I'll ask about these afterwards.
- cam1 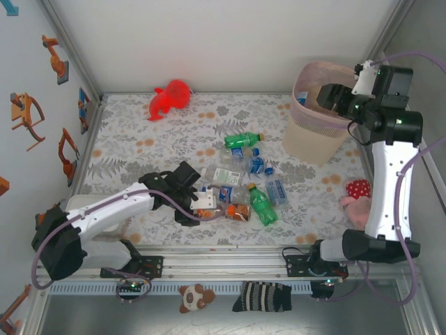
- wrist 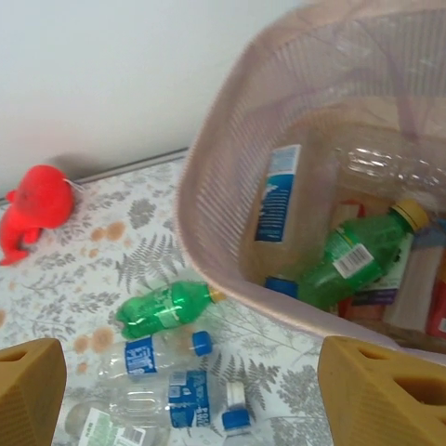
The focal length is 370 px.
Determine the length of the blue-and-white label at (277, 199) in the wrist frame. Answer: 3.5 inches.
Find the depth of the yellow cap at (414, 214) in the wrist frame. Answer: 13.0 inches from the camera.
